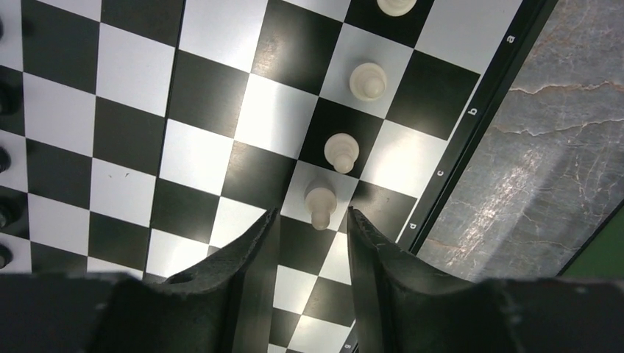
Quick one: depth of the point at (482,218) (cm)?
18.2
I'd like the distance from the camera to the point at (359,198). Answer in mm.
161
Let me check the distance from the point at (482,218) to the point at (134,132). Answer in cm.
19.0
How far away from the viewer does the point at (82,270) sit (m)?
0.183
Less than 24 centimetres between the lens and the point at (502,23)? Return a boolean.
true
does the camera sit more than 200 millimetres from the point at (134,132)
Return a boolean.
false
